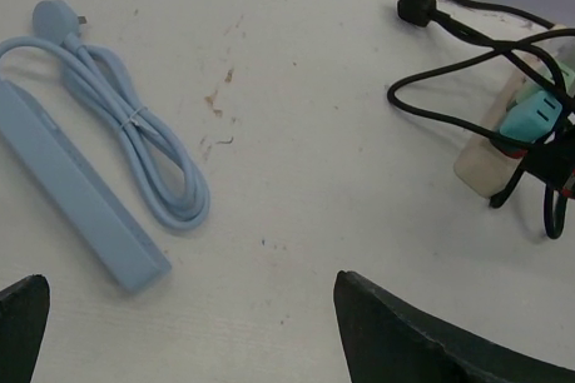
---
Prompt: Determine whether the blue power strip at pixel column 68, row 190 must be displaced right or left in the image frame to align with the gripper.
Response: Right

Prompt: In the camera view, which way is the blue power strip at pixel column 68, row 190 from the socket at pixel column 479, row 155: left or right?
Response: Left

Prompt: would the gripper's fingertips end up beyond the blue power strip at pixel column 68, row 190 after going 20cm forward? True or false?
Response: True

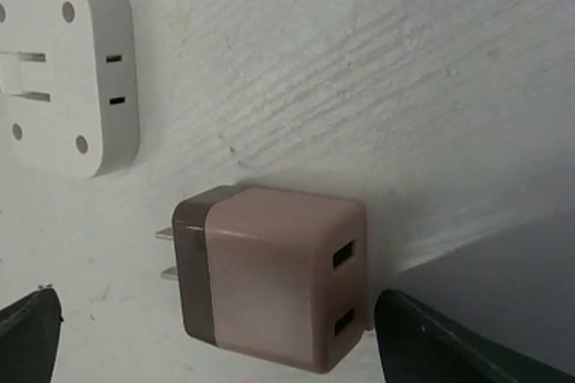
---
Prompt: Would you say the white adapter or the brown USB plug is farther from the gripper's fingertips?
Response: The white adapter

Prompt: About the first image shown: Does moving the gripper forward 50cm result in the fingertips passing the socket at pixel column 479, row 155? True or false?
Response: True

